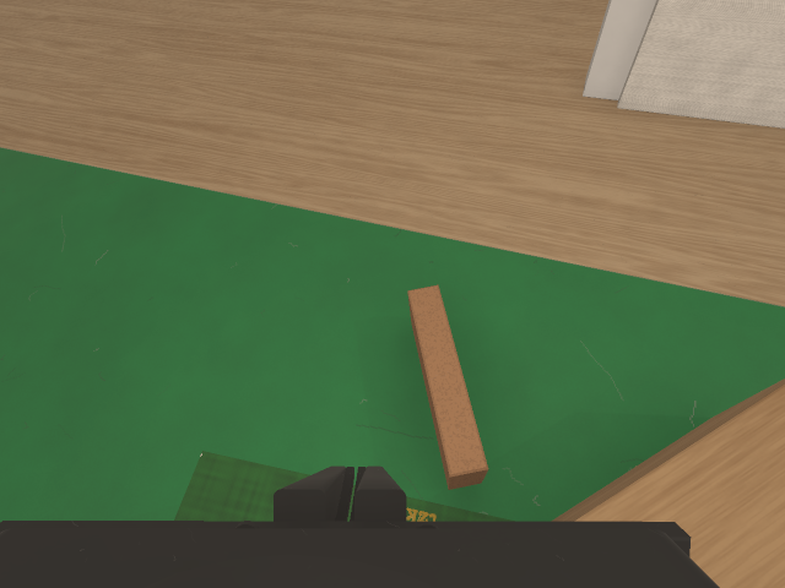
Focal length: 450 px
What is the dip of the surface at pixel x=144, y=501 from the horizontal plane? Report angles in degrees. 0°
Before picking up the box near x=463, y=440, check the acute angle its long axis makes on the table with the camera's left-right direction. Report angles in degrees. 80°
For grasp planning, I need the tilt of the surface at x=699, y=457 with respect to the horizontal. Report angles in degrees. 0°
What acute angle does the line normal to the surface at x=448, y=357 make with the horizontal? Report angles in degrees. 89°
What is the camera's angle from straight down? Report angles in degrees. 31°
